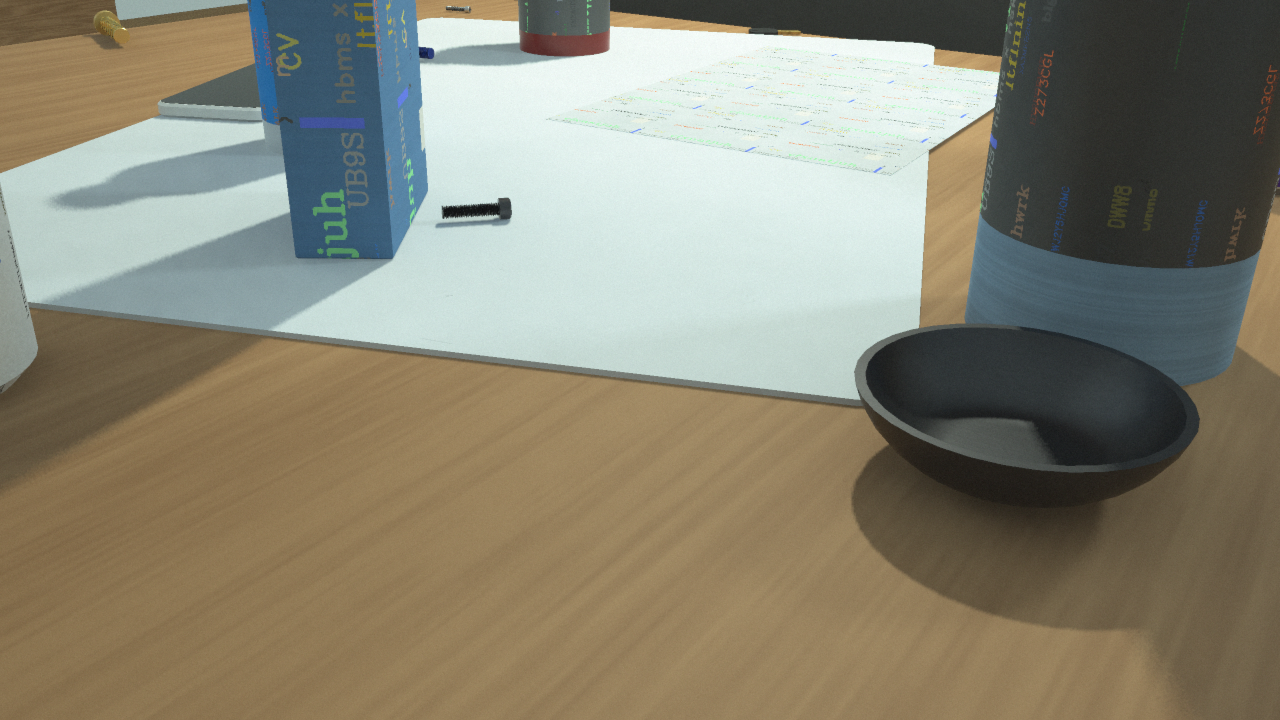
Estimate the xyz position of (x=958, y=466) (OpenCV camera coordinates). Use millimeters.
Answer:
(77, 26, 276)

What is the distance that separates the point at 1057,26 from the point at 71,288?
1.139 ft

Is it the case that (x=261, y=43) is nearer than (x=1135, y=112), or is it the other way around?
(x=1135, y=112)

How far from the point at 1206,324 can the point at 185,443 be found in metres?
0.31

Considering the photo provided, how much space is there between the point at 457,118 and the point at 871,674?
0.50 m

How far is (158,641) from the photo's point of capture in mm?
243

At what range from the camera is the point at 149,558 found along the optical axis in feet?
0.89

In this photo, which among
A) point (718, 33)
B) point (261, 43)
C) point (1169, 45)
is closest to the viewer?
point (1169, 45)

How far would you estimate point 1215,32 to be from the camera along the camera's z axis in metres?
0.31

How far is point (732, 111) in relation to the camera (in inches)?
27.18

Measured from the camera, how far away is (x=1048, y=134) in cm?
34.6

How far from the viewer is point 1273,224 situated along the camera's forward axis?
20.20 inches

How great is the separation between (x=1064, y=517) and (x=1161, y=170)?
11.1 centimetres

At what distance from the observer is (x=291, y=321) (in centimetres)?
39.3

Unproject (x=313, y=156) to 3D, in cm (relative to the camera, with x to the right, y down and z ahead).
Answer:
(-12.3, -7.7, 43.2)

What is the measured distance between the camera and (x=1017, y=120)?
0.36 m

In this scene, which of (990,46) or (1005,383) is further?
(990,46)
